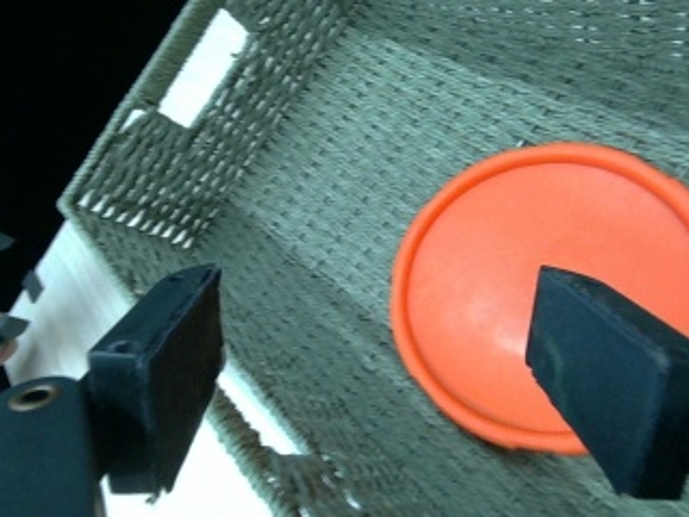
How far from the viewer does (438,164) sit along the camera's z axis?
0.30 metres

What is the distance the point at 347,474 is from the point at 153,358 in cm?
16.6

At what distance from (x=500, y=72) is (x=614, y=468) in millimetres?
266

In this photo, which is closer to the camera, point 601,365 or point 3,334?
point 601,365

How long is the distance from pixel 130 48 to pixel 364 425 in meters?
0.61

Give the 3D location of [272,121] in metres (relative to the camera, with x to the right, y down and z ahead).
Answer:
(-0.058, -0.110, 0.376)

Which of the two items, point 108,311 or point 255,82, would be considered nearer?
point 255,82

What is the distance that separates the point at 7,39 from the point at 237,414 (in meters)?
0.59

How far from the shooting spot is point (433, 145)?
0.989ft

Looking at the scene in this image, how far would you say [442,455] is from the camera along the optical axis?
0.802 feet

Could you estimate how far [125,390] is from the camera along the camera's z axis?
0.213ft

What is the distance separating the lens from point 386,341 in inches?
11.00

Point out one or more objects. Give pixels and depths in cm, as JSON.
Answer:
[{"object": "orange disc", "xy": [515, 263], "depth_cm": 23.9}]

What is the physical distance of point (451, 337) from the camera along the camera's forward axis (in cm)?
24.2

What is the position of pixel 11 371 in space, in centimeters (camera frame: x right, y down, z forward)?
(-37.2, 12.7, 50.7)

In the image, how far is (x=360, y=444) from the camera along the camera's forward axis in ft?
0.81

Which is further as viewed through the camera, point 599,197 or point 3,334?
point 3,334

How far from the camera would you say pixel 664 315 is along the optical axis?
0.20m
